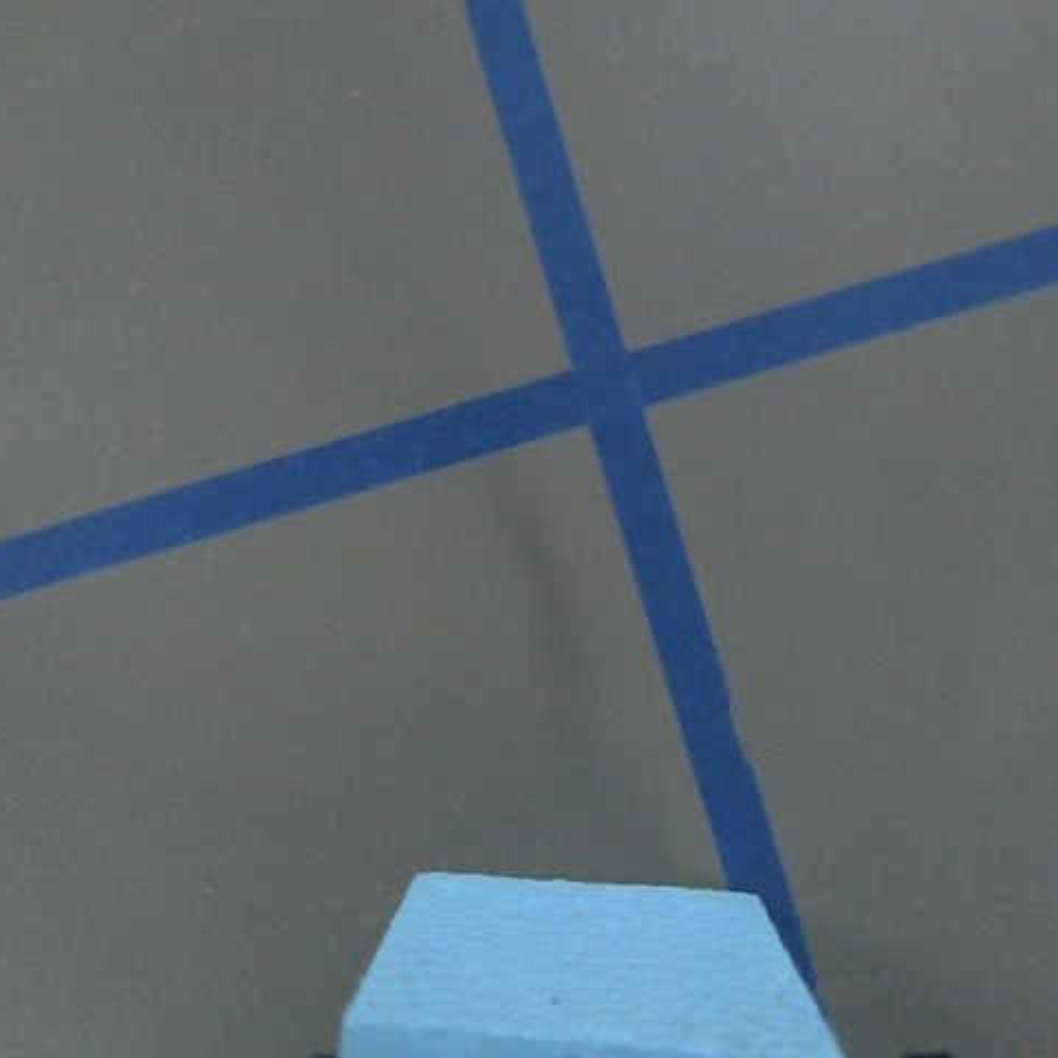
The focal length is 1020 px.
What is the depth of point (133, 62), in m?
0.183
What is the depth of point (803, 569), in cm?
17.9
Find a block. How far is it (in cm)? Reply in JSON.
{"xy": [492, 968], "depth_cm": 13.7}
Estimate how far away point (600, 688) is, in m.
0.179
